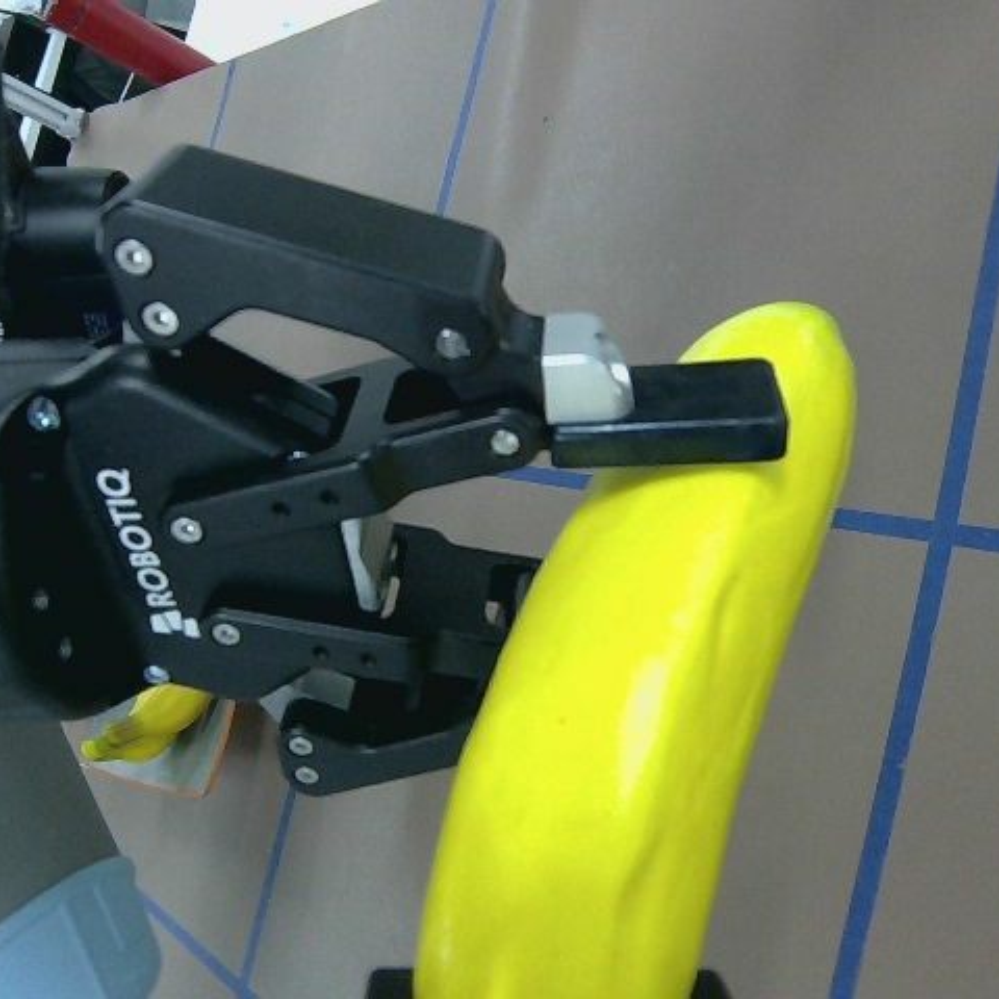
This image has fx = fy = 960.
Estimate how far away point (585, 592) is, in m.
0.146
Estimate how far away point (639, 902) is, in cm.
12.5
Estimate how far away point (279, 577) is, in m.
0.161
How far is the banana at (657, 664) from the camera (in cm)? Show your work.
Real size ≈ 3.8 cm
Edge pixels: (518, 623), (767, 697)
Size in the image = sqrt((767 - 518)^2 + (697 - 623)^2) = 260 px
Distance = focal length * real size / size in the image = 960 * 3.8 / 260 = 14.0 cm
